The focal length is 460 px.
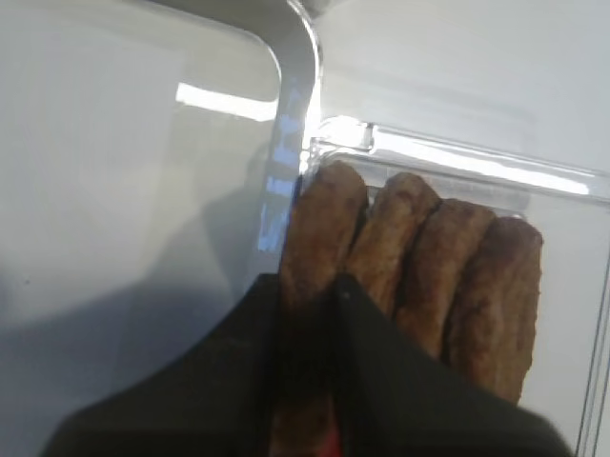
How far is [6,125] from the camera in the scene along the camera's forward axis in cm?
16.7

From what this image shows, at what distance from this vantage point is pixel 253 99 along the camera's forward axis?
0.621 ft

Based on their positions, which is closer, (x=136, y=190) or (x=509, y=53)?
(x=136, y=190)

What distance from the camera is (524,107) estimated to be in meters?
0.226

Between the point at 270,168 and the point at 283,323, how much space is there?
3.74 inches

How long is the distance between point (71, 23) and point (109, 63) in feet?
0.060

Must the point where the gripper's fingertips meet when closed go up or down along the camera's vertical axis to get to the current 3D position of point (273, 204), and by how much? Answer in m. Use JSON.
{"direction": "up", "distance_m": 0.029}

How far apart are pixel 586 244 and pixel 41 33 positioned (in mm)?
262

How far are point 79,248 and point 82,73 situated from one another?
6.5cm

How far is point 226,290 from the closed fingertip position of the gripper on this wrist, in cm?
7.6

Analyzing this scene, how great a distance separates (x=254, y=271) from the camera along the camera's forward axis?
19.3 cm

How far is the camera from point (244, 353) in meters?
0.078

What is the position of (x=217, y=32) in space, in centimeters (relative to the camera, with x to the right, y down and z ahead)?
(-3.5, -7.1, 18.4)

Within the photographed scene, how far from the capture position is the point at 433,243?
0.487 ft

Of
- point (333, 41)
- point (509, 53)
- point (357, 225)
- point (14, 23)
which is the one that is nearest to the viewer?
point (357, 225)

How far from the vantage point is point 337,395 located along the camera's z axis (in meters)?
0.103

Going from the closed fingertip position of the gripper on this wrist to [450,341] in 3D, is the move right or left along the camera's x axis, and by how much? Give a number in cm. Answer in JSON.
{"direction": "right", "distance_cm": 4.5}

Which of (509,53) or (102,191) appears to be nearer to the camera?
(102,191)

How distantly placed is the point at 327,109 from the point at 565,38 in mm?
129

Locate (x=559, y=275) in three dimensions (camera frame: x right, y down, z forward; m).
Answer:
(0.127, 0.031, 0.238)

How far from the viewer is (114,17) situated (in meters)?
0.174

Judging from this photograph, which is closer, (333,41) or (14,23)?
(14,23)

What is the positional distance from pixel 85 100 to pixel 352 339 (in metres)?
0.142

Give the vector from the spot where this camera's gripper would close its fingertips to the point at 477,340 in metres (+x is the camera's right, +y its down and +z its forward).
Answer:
(0.053, 0.014, 0.021)

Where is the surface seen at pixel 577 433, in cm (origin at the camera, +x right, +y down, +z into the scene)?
(14.2, 11.6, 24.6)

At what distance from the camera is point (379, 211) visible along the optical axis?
144 mm

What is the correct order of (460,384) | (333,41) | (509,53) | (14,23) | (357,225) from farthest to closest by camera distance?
(509,53) → (333,41) → (14,23) → (357,225) → (460,384)
